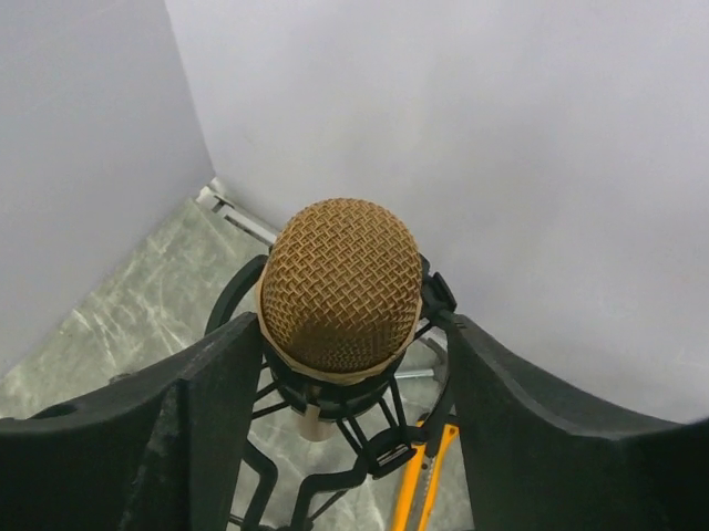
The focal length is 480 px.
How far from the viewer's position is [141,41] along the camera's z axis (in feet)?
1.214

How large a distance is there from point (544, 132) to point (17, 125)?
13.27 inches

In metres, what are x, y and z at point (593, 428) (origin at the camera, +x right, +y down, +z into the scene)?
(0.030, 0.021, 0.060)

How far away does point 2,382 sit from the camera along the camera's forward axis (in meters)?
0.435

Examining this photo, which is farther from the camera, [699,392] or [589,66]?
[699,392]

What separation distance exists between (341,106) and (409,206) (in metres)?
0.096

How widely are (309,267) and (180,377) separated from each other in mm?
40

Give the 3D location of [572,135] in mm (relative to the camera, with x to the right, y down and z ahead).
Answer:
(119, -71, 257)

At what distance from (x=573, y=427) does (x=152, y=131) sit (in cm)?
44.9

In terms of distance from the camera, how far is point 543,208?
310 millimetres

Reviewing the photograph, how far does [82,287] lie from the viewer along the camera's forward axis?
1.527 ft

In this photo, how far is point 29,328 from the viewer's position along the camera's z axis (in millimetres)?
432

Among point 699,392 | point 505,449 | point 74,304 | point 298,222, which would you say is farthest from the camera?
point 74,304

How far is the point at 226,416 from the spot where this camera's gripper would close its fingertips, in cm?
4.9

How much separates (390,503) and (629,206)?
30.7 cm

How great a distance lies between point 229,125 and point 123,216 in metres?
0.133

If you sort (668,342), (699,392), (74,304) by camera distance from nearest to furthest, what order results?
(668,342) → (699,392) → (74,304)

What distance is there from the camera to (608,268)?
1.039 ft

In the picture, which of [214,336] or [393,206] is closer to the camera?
[214,336]

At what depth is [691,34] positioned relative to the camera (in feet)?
0.624

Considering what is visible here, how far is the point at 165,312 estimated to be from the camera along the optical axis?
47.6cm

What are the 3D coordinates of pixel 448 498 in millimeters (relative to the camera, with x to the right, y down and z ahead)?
(82, 205, 418)

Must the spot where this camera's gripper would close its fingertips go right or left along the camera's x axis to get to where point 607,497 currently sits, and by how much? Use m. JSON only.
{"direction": "right", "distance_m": 0.029}

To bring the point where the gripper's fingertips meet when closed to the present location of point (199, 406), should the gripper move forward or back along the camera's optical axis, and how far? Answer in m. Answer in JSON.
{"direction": "back", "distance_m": 0.050}

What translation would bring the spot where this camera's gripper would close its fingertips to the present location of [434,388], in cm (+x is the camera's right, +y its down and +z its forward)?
(7.8, 10.1, 31.2)

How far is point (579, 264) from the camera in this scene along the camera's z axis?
1.082ft
